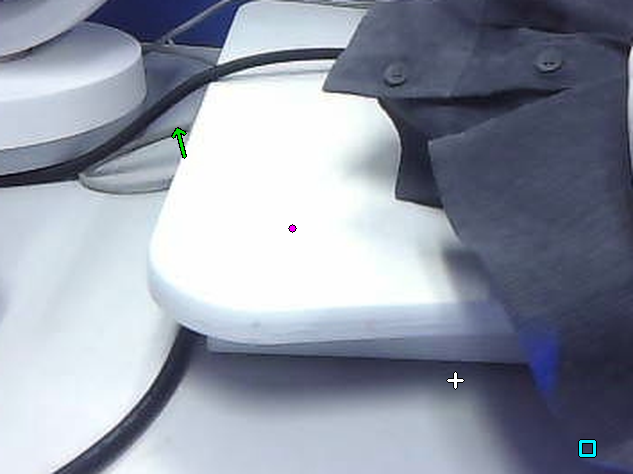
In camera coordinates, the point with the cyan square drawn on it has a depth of 0.226 m.
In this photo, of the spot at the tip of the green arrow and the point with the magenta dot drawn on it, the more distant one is the spot at the tip of the green arrow.
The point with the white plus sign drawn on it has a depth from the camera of 0.348 m.
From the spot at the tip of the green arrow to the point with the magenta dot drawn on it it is 0.211 m.
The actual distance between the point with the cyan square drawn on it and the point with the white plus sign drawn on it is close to 0.123 m.
